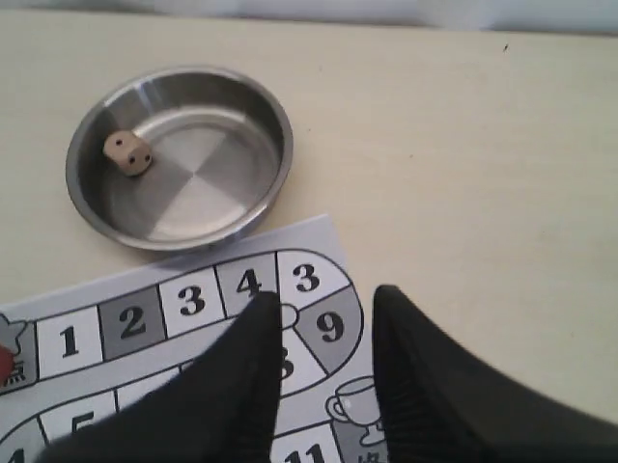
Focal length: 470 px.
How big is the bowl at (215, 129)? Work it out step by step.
Actual size ≈ 17.9 cm
Edges: (67, 158), (292, 158)
Size in the image = 292 - 67 = 225 px
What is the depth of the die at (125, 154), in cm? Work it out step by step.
Actual size ≈ 3.0 cm
Edges: (116, 164), (141, 139)
Size in the image = √((141 - 116)² + (164 - 139)²) = 35 px
Distance from the camera = focal length · actual size / size in the image = 470 · 3.0 / 35 = 40.3 cm
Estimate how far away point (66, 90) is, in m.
0.48
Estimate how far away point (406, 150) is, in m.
0.43
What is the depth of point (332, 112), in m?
0.45
